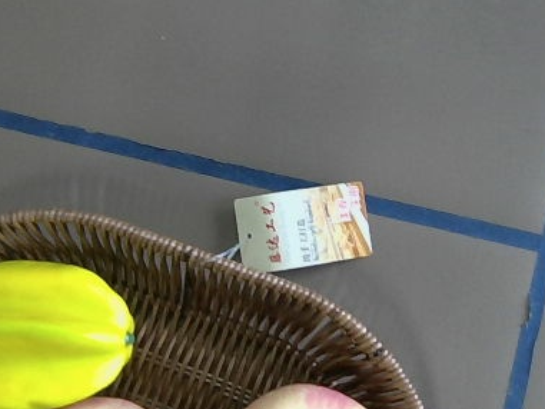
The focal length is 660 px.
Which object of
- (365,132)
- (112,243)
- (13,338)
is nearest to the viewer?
(13,338)

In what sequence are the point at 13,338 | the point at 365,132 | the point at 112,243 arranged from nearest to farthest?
the point at 13,338
the point at 112,243
the point at 365,132

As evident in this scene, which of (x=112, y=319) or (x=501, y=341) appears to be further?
(x=501, y=341)

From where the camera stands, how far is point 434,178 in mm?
364

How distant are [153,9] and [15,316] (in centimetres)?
18.5

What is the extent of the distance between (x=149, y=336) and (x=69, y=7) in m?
0.193

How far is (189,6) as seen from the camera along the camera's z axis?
383mm

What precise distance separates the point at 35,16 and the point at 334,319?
0.799ft

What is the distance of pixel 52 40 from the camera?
1.281 feet

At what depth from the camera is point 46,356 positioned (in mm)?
313

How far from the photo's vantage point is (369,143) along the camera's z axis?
1.210 ft

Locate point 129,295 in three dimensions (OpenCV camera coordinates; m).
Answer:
(-0.076, 0.049, 0.367)

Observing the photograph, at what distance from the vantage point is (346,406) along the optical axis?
1.030 ft

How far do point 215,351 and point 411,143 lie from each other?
0.157 metres

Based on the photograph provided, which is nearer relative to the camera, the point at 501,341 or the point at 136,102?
the point at 501,341

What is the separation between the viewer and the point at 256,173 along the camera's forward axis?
375 millimetres

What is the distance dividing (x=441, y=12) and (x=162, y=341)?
240mm

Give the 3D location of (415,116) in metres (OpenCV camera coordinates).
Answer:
(0.081, -0.050, 0.367)

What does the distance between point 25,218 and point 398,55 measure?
0.215 m

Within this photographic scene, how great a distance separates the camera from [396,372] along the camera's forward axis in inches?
12.54

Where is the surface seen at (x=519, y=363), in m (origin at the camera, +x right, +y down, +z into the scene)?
(0.136, 0.088, 0.356)

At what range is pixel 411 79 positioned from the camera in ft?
1.207

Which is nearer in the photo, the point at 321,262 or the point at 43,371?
the point at 43,371
